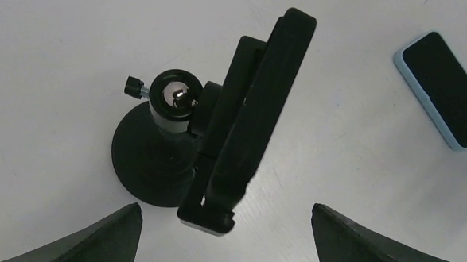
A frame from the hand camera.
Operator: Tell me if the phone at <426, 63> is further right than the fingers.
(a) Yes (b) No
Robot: a
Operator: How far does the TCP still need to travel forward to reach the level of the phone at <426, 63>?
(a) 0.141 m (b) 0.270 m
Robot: b
